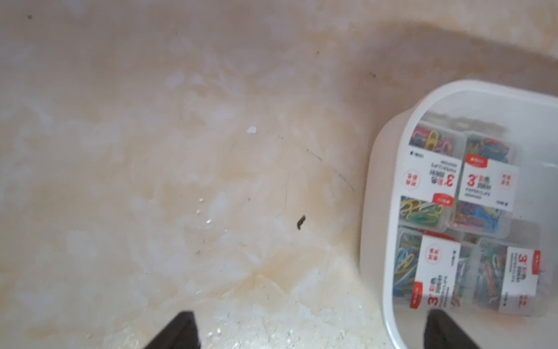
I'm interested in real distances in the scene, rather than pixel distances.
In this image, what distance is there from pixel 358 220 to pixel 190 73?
6.01 inches

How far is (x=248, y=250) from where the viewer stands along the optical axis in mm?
221

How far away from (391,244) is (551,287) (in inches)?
8.32

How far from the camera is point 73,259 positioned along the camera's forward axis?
206mm

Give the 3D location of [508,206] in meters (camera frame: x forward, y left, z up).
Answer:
(0.219, -0.172, -0.023)

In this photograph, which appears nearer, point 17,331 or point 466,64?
point 17,331

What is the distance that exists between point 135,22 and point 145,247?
0.134m

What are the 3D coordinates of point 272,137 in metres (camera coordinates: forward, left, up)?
(0.218, 0.003, 0.025)

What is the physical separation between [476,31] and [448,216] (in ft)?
0.482

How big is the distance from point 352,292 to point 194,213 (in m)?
0.127

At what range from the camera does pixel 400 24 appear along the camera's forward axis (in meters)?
0.227

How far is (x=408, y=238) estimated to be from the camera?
21.3cm

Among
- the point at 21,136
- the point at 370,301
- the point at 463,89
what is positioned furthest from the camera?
the point at 370,301

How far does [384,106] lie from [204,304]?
18.3 cm

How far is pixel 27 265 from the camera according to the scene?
0.665 ft

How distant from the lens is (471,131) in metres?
0.230

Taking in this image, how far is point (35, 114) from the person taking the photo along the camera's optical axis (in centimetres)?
19.7

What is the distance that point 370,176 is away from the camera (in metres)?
0.214

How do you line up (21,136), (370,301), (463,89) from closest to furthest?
(463,89) < (21,136) < (370,301)

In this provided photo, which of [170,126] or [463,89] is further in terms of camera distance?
[170,126]

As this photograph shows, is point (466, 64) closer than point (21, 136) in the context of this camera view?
No

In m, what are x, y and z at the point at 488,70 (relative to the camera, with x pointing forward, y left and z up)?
(0.242, -0.177, 0.082)

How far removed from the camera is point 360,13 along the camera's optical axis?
22.1cm
